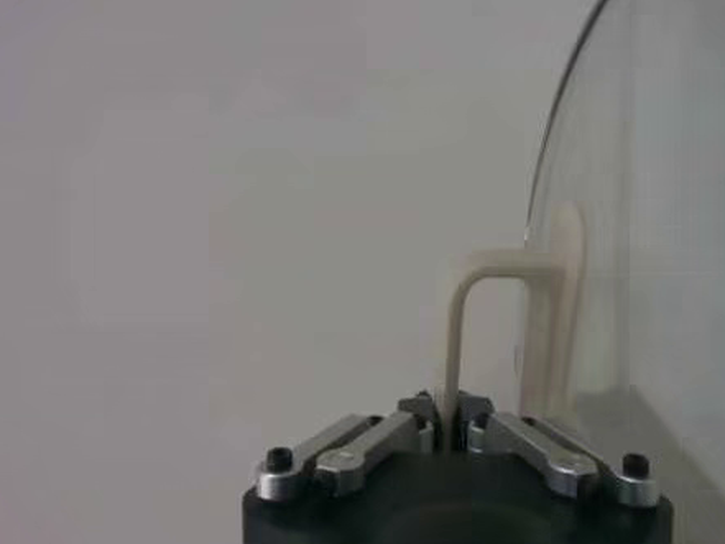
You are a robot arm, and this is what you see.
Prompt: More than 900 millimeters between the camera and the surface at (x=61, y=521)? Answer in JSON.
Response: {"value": false}

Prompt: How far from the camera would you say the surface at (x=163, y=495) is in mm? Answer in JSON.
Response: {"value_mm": 641}

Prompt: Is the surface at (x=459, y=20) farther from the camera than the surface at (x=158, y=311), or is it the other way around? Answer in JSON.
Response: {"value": "surface at (x=158, y=311)"}

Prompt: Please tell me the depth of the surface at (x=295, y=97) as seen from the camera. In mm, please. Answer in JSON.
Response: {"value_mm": 498}

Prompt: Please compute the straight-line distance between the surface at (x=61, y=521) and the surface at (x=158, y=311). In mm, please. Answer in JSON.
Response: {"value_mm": 298}

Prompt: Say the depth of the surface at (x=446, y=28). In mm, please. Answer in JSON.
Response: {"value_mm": 470}

